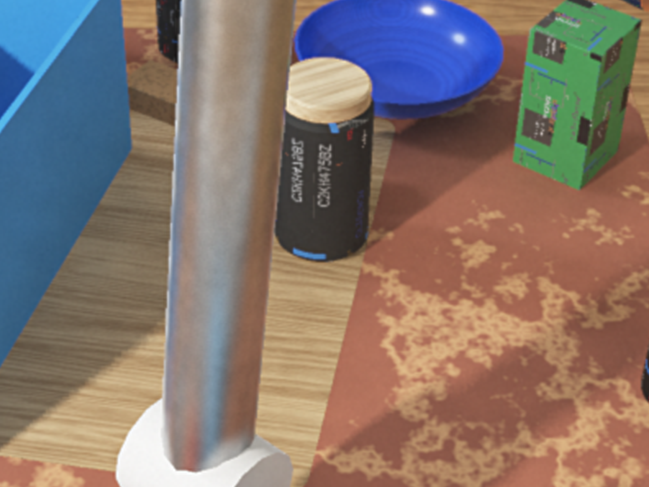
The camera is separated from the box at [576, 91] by 112.5 cm.
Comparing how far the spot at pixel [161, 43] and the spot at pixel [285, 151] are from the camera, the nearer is the spot at pixel [285, 151].
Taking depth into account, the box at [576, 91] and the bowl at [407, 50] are 24.6 cm apart.
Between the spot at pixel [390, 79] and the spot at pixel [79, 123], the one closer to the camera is the spot at pixel [79, 123].
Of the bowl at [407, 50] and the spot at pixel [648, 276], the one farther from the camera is the bowl at [407, 50].
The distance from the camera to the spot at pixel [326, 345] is 103.3 cm.
